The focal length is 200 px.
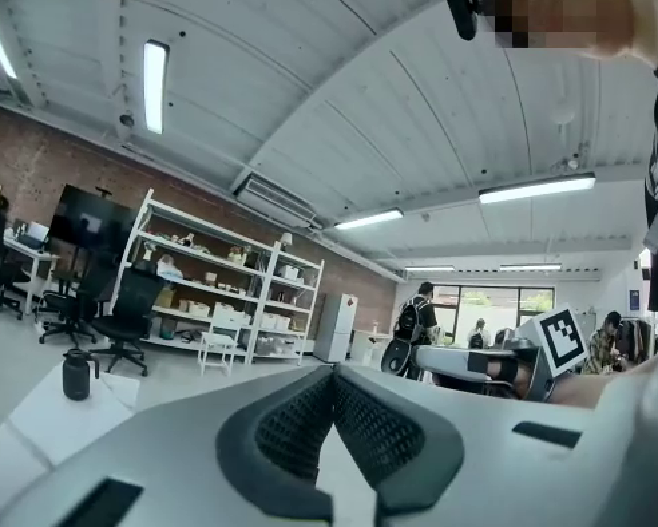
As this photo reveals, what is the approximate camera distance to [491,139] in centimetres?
156.4

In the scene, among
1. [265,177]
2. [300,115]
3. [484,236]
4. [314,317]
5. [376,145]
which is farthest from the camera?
[314,317]

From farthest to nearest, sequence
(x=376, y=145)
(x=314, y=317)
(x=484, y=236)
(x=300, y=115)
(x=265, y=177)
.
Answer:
1. (x=314, y=317)
2. (x=484, y=236)
3. (x=265, y=177)
4. (x=376, y=145)
5. (x=300, y=115)

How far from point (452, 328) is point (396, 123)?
19.524 feet

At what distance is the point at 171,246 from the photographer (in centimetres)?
250.5

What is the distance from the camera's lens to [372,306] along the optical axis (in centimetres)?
615.0

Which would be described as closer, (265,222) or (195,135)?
(195,135)

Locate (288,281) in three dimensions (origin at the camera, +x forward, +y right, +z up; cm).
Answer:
(369.9, -75.6, -33.4)

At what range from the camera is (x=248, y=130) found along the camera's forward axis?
226.3cm

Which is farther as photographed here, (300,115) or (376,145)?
(376,145)

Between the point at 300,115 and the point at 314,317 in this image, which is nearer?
the point at 300,115

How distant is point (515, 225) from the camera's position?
9.098ft

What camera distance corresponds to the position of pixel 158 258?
266.6 centimetres

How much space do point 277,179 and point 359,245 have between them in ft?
10.129

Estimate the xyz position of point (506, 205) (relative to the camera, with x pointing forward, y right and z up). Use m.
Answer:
(2.412, 2.670, 0.892)

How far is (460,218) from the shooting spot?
10.248 feet

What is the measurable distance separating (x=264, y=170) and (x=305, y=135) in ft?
3.895

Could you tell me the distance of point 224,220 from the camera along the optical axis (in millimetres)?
3567

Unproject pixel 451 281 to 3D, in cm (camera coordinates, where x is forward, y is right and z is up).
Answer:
(582.5, 388.4, -56.8)

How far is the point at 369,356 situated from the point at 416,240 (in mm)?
3104

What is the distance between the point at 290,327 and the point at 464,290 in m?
5.363

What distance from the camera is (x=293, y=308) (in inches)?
152.00

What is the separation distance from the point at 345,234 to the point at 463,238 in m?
2.745
